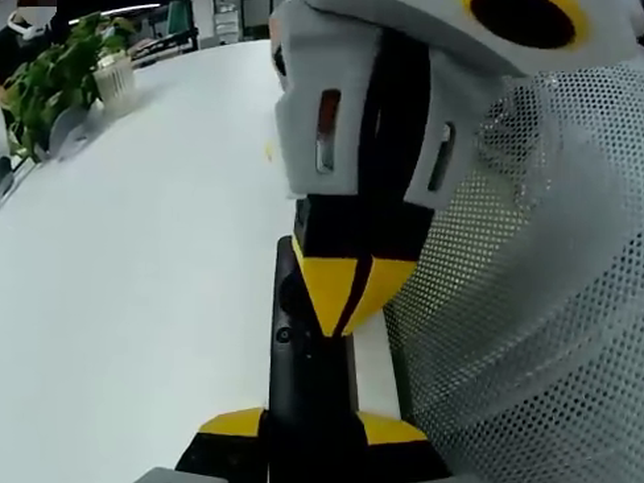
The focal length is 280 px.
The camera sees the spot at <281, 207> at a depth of 0.216 m.
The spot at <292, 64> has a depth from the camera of 0.067 m.
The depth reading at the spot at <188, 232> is 0.197 m.
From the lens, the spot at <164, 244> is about 0.189 m away.
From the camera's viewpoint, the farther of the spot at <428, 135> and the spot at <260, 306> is the spot at <260, 306>.
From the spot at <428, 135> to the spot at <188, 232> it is 0.180 m.
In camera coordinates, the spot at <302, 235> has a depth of 0.095 m.
